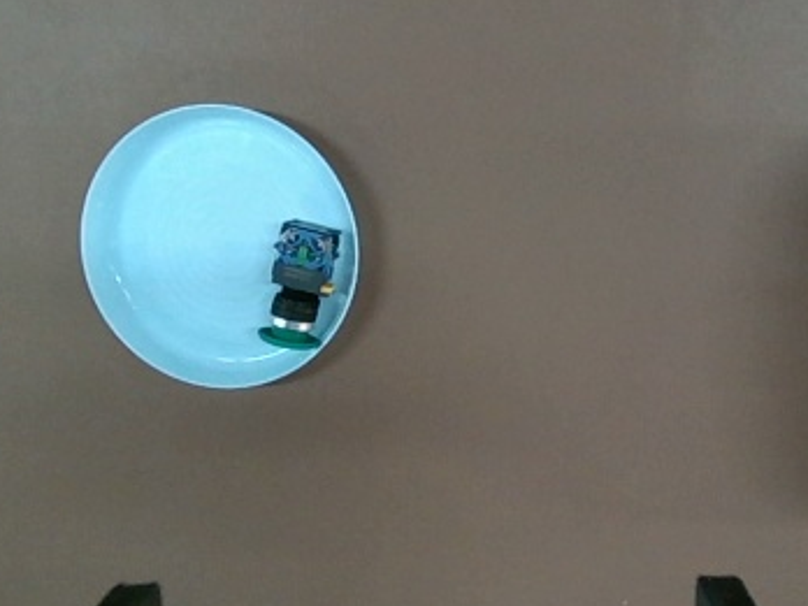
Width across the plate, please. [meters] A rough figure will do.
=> 0.18 meters
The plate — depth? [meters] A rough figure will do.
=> 0.59 meters
